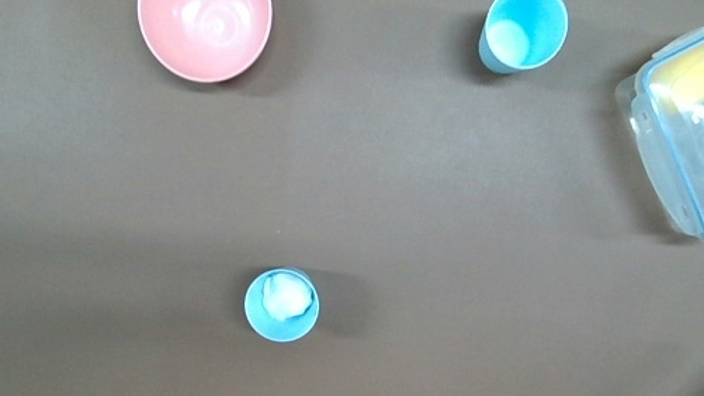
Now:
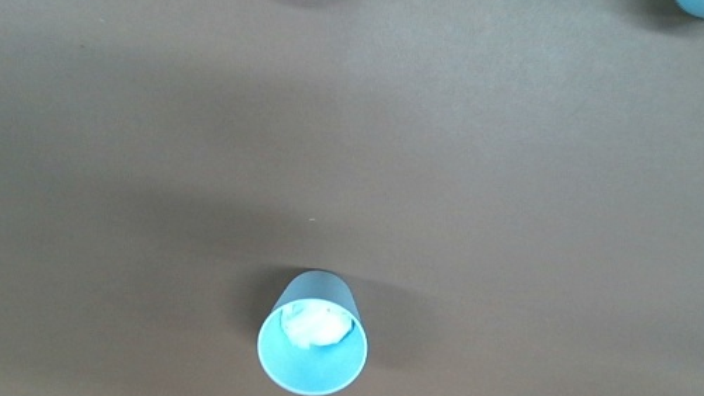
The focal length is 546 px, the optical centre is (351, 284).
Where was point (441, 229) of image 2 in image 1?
[367, 228]
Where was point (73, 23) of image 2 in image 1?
[117, 122]
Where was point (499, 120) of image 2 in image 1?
[392, 150]
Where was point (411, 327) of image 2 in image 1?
[357, 303]
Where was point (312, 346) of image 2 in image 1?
[286, 318]
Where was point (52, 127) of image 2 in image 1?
[103, 188]
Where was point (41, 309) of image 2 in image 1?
[93, 320]
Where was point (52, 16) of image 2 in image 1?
[104, 119]
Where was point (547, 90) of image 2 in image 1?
[419, 128]
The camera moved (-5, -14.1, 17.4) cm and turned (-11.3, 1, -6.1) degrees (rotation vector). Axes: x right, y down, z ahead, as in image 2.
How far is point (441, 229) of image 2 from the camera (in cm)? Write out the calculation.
Same point in image 1: (367, 228)
Lens distortion: small
Without the rotation = (367, 228) rotated by (11.3, -1, 6.1) degrees = (370, 117)
Parallax in y = 117 - 229 = -112 px
Pixels from centre = 117 - 284 = -167 px
Depth = (focal length × move down - pixels from centre × move ahead) / parallax = (546 × (-14.1) - (-167) × 17.4) / (-112) = (-7698.6 - (-2905.8)) / (-112) = -4792.8 / (-112) = 42.8 cm
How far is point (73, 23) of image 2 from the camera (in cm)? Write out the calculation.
Same point in image 1: (117, 122)
Lens distortion: small
Without the rotation = (117, 122) rotated by (11.3, -1, 6.1) degrees = (111, -34)
Parallax in y = -34 - 23 = -57 px
Pixels from centre = -34 - 284 = -318 px
Depth = (focal length × move down - pixels from centre × move ahead) / parallax = (546 × (-14.1) - (-318) × 17.4) / (-57) = (-7698.6 - (-5533.2)) / (-57) = -2165.4 / (-57) = 38.0 cm
